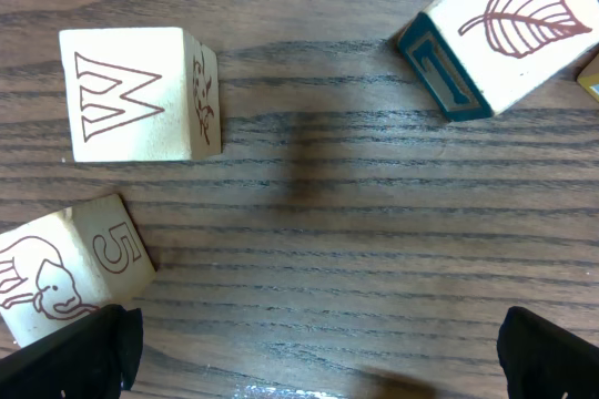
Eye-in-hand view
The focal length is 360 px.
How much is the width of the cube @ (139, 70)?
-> 4cm.
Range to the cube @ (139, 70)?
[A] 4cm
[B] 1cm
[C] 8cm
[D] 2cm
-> C
